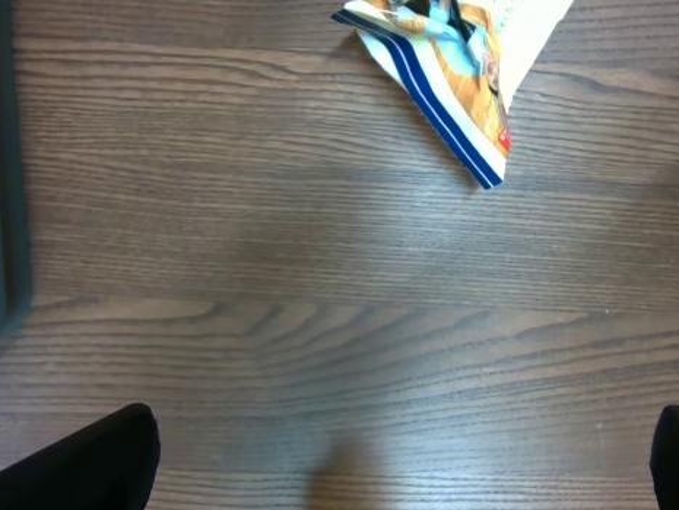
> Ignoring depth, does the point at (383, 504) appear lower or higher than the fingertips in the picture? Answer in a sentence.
In the picture, the point at (383, 504) appears lower than the fingertips.
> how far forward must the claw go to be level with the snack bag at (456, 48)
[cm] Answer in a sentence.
The remaining forward travel before the fingers are even with the snack bag at (456, 48) is 20 cm.
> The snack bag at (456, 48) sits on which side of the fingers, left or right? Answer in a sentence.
Relative to the gripper, the snack bag at (456, 48) is on the right.
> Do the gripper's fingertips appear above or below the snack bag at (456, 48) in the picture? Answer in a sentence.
The gripper's fingertips appear below the snack bag at (456, 48) in the picture.
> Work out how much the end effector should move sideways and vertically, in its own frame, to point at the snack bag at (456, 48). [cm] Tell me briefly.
You'd move 3 cm right and 6 cm up.
